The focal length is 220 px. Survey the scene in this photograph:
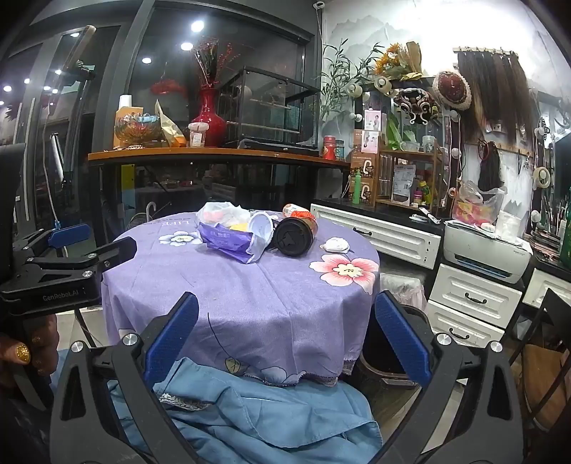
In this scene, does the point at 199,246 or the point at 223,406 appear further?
the point at 199,246

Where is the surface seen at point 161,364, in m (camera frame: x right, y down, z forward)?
(-0.052, 0.056, 0.067)

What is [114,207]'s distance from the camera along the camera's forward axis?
94.7 cm

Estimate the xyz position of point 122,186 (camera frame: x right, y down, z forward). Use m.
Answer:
(-1.137, -0.308, 1.188)

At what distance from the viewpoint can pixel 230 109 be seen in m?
1.150

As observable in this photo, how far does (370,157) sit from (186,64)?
146.9cm

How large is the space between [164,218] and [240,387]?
742 millimetres

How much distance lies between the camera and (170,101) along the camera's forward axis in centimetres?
119.8

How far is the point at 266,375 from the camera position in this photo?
28.7 cm

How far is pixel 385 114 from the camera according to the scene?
3.853ft

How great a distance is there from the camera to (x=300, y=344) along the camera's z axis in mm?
285

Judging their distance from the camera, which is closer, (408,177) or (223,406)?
(223,406)

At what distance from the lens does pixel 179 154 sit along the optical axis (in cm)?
82.5

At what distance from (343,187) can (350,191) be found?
0.474 ft

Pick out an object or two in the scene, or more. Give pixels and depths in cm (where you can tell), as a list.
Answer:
- crumpled tissue (335, 245): 54.4 cm
- purple wrapper (228, 241): 44.6 cm
- dark bin (385, 345)
- white plastic bag (221, 212): 66.4 cm

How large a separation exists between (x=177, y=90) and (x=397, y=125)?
1.493 metres

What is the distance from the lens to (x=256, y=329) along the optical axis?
0.891ft

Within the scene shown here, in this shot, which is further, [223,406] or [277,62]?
[277,62]
